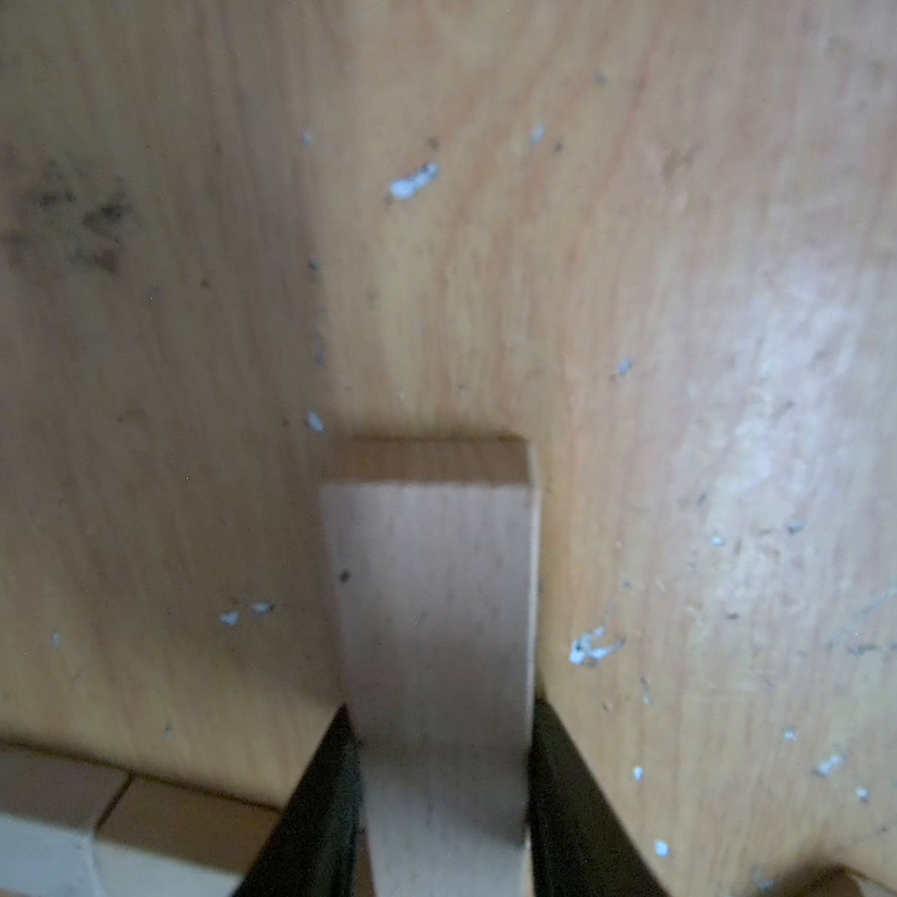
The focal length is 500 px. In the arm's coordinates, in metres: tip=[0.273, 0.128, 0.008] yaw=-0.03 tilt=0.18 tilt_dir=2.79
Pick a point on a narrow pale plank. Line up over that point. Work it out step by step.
Narrow pale plank: pixel (452, 808)
Where the gripper would land: (436, 730)
Error right in the picture ≈ 0.005 m
Error up in the picture ≈ -0.001 m
Picture right, in the arm's axes = (cos(yaw), sin(yaw)) = (cos(-0.03), sin(-0.03)) = (1.000, -0.030)
Picture up, in the arm's axes = (-sin(yaw), cos(yaw)) = (0.030, 1.000)
Move = error right * picture right + error up * picture up = 0.005 * (1.000, -0.030) + (-0.001) * (0.030, 1.000) = (0.005, -0.001) m
Target = tip + move = (0.273, 0.128) + (0.005, -0.001) = (0.278, 0.127) m
Length of the move = sqrt(0.005^2 + (-0.001)^2) = 0.005 m
Lined up already (within 0.02 m)? 0.005 < 0.02, so yes
